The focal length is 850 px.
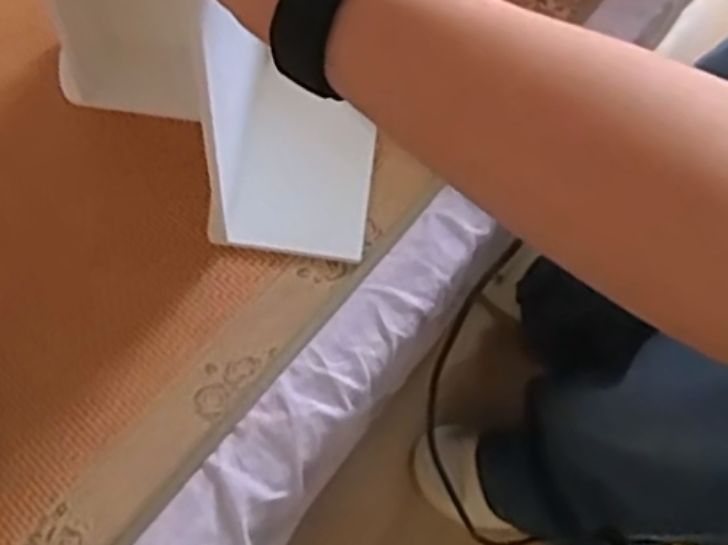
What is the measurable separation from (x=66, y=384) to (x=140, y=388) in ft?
0.181

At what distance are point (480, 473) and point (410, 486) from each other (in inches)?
3.88

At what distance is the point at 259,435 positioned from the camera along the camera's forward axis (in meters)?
0.617

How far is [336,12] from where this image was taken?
0.276 metres

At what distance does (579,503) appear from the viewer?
829 mm

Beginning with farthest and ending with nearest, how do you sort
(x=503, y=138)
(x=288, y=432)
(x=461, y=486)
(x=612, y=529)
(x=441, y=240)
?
(x=461, y=486) → (x=612, y=529) → (x=441, y=240) → (x=288, y=432) → (x=503, y=138)

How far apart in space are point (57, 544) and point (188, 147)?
32.5 centimetres

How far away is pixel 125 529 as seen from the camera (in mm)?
583

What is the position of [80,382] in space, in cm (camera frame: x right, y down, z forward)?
(-21.0, 8.1, 62.7)

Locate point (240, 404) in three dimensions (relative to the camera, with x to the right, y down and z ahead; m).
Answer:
(-0.090, 0.094, 0.626)

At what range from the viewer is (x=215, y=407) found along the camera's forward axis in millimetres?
624

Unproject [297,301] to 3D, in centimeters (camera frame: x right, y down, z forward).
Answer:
(-5.3, 2.1, 66.8)

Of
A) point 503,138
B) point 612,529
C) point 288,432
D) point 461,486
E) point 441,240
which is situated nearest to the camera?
point 503,138

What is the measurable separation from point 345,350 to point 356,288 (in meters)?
0.054

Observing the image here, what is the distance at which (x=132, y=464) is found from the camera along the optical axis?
605 millimetres

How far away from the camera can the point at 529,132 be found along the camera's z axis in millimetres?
244

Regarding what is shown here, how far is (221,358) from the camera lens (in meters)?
0.644

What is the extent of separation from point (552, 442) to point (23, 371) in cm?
45.9

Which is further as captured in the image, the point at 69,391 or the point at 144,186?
the point at 144,186

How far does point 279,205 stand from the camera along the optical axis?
68.6cm

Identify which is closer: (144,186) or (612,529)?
(144,186)

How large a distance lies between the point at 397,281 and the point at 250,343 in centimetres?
12.3
